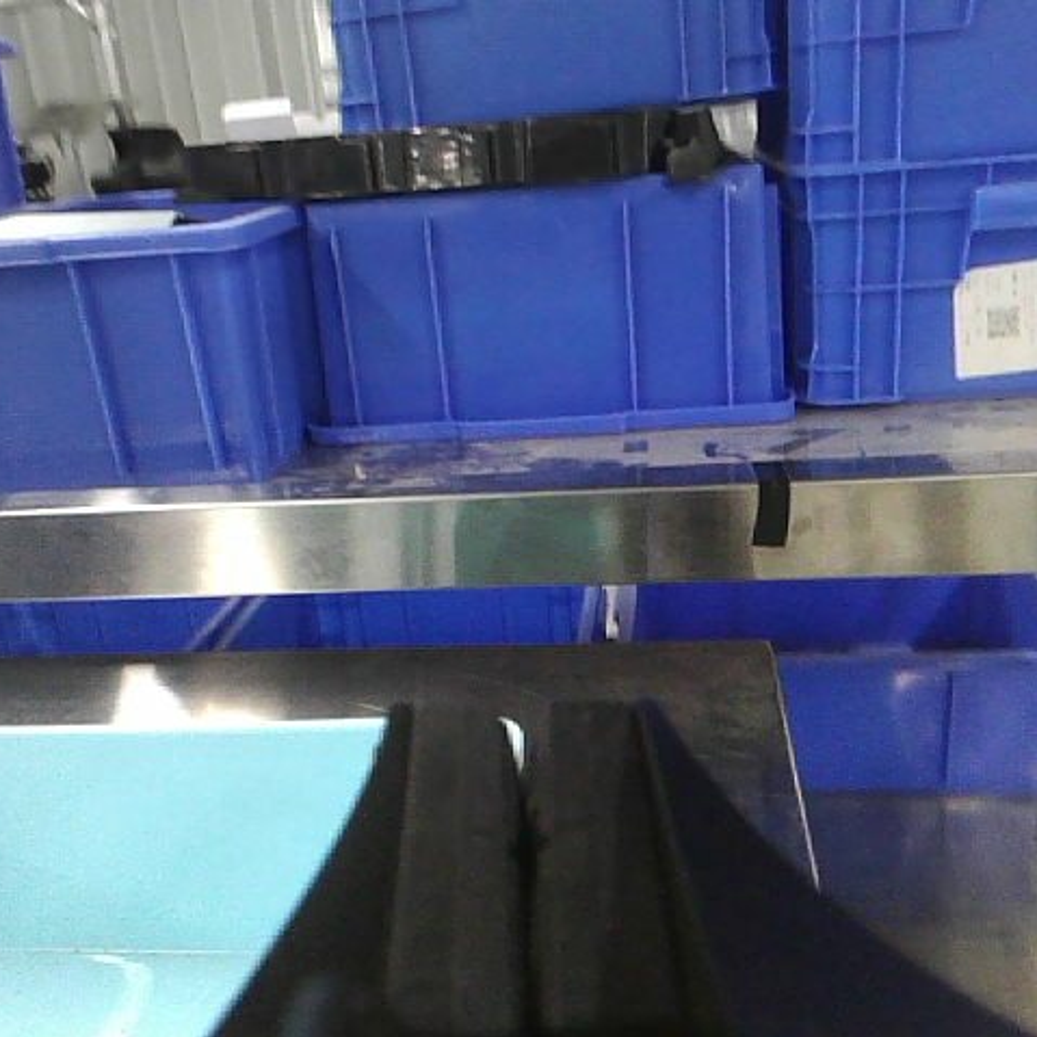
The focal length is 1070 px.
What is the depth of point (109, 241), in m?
0.644
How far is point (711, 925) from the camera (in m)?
0.078
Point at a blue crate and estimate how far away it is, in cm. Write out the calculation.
Position in the image: (535, 312)
Opposite edges: (322, 324), (777, 291)
Size in pixels = √((777 − 322)² + (324 − 291)²) = 456 px
Actual size ≈ 32.1 cm
Depth = focal length × actual size / size in pixels = 1070 × 32.1 / 456 = 75.3 cm
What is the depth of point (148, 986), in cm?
41.5
